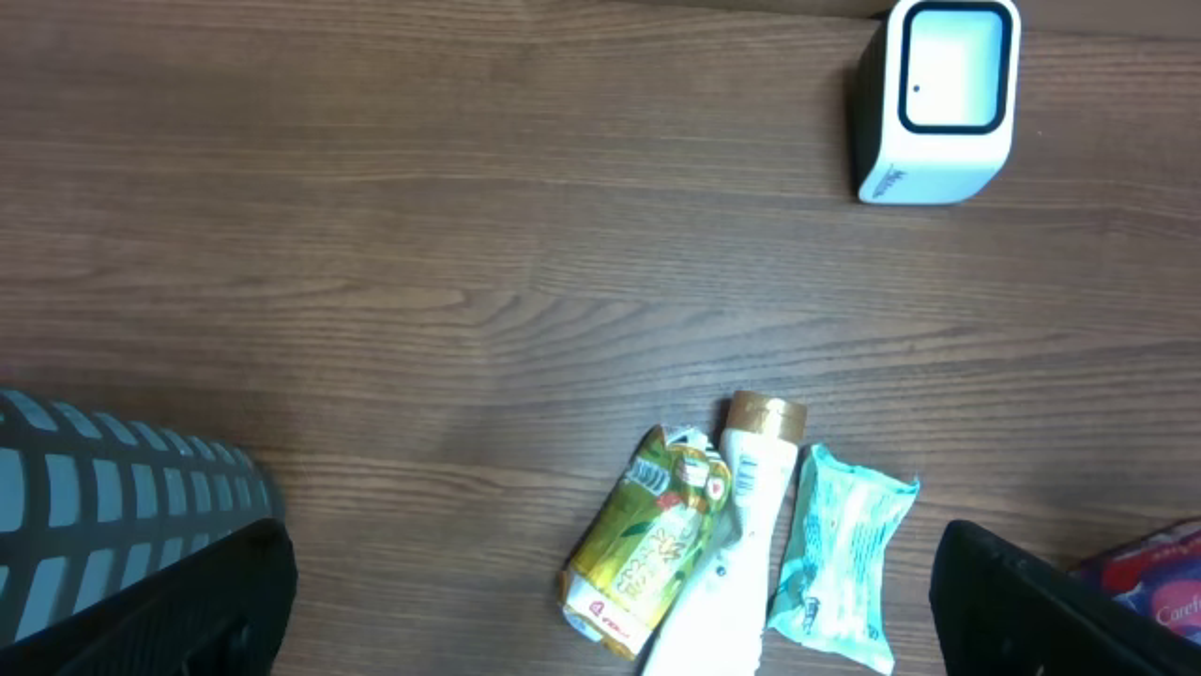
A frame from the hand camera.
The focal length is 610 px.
- Please tell me how long the packet at (631, 564) is.
[A] 14 cm [B] 7 cm
- A
- What's the camera depth reading for the white barcode scanner?
[A] 40 cm [B] 85 cm
- A
- Grasp planning: width of the packet at (631, 564)?
[A] 7 cm [B] 3 cm [C] 2 cm [D] 4 cm
- A
- What depth does the camera see the packet at (631, 564) at?
[A] 23 cm [B] 36 cm
- B
